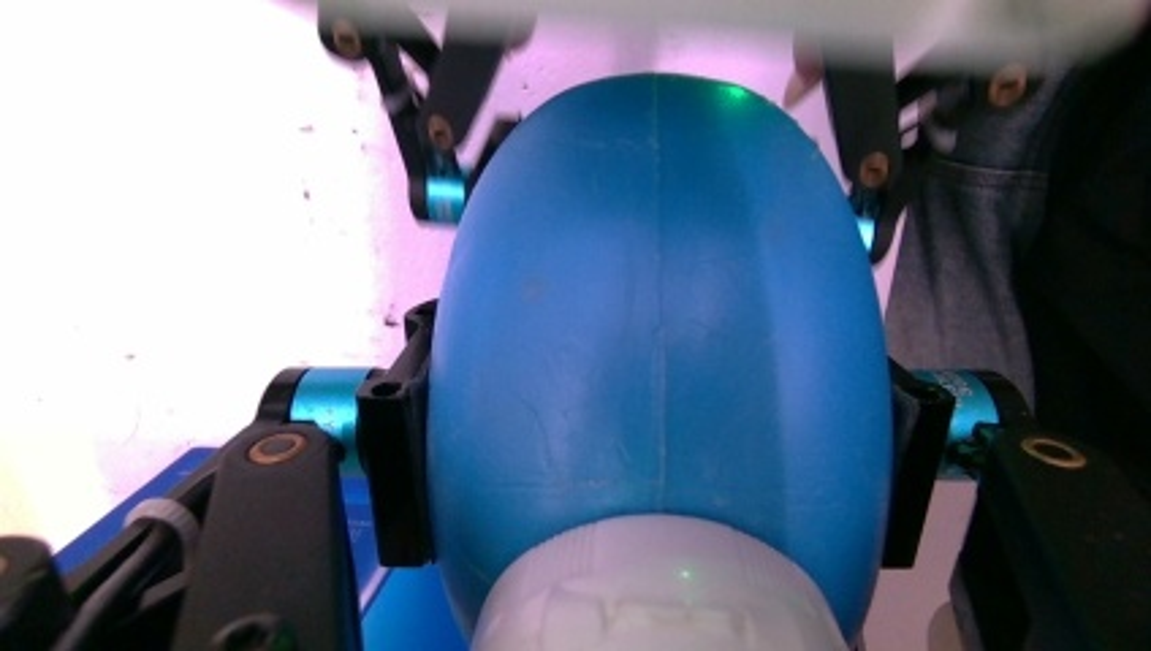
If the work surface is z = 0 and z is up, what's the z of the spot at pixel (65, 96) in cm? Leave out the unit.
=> 0.0
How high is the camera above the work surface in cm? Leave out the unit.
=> 29.1
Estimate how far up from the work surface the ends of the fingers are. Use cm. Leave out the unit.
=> 18.7
